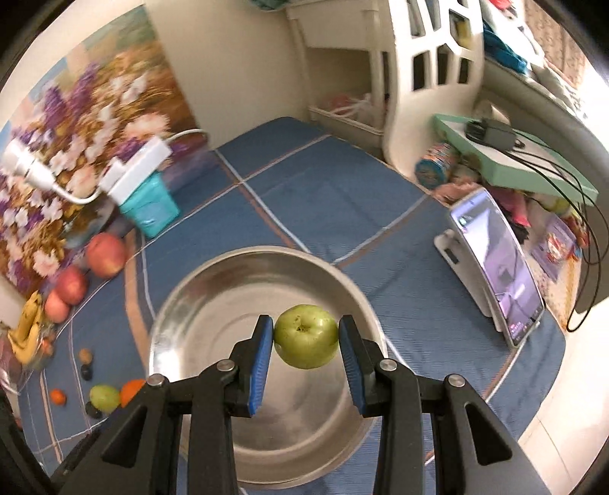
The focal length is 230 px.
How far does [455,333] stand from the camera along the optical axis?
18.6 centimetres

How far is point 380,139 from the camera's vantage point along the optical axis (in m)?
0.372

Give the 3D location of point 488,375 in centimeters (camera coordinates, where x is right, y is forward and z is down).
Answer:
(18.1, 15.5, 11.2)

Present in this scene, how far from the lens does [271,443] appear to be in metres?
0.165

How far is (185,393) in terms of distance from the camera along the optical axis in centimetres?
6.5

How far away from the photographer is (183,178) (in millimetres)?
376

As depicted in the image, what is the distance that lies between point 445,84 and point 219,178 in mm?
472

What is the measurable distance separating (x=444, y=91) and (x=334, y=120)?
0.249 m

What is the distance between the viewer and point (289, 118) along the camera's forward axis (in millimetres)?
465

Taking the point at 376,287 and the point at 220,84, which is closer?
the point at 376,287

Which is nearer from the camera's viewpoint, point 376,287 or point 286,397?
point 286,397

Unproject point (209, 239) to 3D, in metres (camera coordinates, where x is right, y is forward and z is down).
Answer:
(-0.128, 0.300, -0.030)

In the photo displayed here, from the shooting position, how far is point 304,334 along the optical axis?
113 mm

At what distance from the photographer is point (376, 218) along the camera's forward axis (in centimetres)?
27.3

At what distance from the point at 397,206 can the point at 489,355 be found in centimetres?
21.0

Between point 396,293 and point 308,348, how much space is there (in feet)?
0.471

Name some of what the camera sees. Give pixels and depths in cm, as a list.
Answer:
- stand [468,274]: 21.0 cm
- green apple [306,335]: 11.2 cm

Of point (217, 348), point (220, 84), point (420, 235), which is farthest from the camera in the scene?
point (220, 84)
